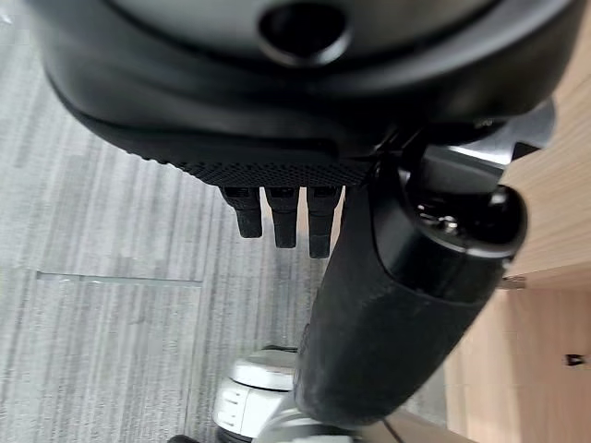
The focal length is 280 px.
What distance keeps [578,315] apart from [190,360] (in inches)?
26.61

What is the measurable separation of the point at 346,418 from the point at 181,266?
0.530 meters

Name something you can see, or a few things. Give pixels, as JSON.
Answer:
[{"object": "grey carpet", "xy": [102, 277]}]

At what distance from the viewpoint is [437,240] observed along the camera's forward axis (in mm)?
56

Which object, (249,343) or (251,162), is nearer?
(251,162)

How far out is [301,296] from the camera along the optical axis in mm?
567

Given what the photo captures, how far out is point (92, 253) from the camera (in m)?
0.570

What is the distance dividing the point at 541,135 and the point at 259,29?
0.187ft

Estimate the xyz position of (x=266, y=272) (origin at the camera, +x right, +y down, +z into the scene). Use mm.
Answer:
(-86, 84, 577)

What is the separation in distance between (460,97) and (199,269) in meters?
0.588

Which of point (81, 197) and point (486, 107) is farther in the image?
point (81, 197)

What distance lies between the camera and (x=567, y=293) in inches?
18.11

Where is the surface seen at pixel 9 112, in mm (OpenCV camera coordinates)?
(-697, -280, 639)

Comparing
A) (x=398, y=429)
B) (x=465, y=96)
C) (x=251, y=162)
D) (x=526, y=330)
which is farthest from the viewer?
(x=526, y=330)

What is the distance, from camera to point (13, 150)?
2.018 ft

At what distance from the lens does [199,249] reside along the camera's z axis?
584 mm

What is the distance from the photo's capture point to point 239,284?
567 mm

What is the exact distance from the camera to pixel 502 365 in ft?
1.514
